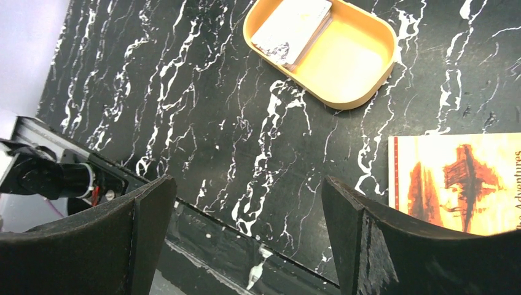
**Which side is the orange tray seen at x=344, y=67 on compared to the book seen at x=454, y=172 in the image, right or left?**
Left.

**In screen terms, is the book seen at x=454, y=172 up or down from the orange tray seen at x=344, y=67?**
Down.

